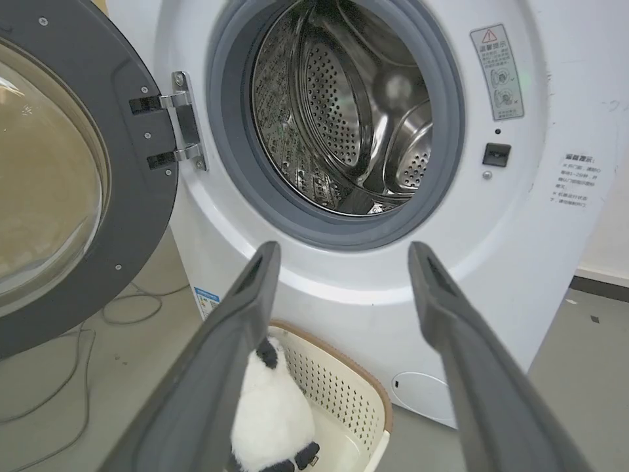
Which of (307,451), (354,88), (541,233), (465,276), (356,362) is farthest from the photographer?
(354,88)

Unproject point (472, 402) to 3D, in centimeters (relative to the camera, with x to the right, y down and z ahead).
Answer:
(3.1, 3.3, 6.1)

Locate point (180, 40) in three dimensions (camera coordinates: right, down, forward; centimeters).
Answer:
(-17.3, -25.4, 42.1)

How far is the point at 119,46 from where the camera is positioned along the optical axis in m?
0.381

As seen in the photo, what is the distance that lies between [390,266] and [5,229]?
448 mm

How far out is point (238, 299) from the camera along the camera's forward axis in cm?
8.8

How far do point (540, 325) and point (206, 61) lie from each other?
1.706 feet

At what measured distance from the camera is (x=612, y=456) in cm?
47.0

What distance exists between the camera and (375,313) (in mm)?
462

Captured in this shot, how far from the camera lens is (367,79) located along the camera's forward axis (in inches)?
26.90

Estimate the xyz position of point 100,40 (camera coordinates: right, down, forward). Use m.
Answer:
(-0.240, -0.220, 0.366)

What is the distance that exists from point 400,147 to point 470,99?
43.0 cm

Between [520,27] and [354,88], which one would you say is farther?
[354,88]

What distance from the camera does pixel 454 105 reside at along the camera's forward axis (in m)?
0.298

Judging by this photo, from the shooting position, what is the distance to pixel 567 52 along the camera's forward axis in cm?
22.6

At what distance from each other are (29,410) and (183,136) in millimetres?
622

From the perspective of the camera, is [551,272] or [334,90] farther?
[334,90]

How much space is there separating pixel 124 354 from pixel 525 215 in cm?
81.9

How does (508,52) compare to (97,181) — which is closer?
(508,52)

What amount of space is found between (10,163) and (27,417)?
1.807ft

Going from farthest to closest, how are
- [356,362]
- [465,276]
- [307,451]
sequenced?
[356,362]
[307,451]
[465,276]

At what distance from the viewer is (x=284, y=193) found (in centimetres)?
54.7

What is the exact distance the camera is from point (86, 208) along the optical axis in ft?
1.349
